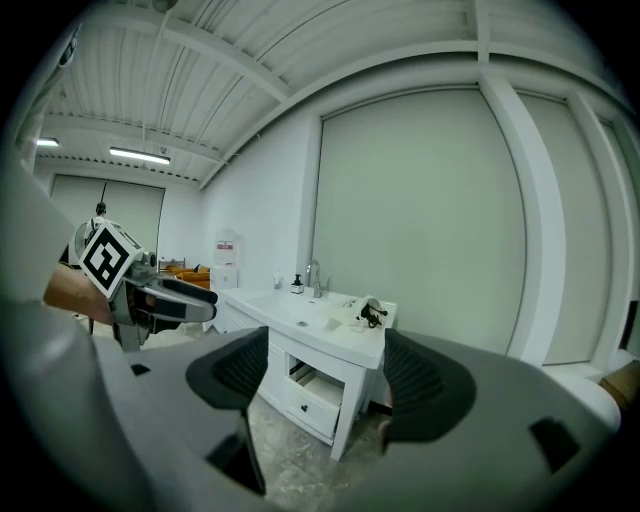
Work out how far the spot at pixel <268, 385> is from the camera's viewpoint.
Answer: 0.688 m
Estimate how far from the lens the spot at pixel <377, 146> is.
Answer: 1.031 m
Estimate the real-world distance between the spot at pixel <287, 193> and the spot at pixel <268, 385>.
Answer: 1.488 m
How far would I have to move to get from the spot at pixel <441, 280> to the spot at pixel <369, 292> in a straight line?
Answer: 0.483 m
